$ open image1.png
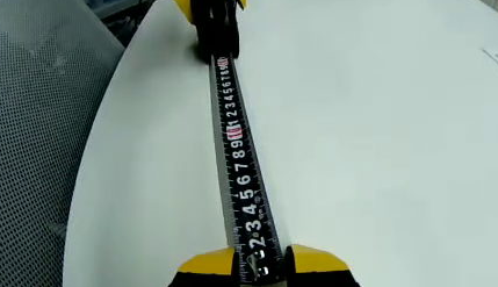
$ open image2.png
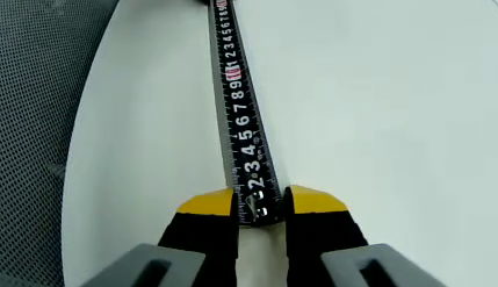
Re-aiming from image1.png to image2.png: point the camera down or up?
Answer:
down
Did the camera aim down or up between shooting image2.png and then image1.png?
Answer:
up
